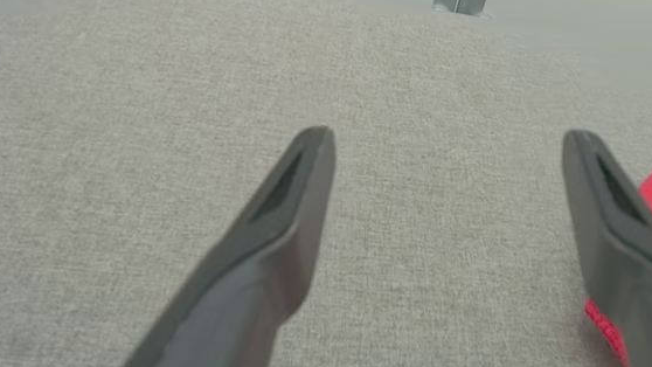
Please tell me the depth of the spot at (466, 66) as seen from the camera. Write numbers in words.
Fifteen inches.

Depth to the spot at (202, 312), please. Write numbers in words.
Three inches.

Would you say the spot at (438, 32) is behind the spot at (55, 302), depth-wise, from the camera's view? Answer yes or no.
Yes.

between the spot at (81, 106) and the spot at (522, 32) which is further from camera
The spot at (522, 32).

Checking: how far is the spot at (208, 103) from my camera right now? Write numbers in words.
Thirteen inches.

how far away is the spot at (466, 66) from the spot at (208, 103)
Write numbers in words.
Seven inches.

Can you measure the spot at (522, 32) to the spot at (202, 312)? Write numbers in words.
Seventeen inches.

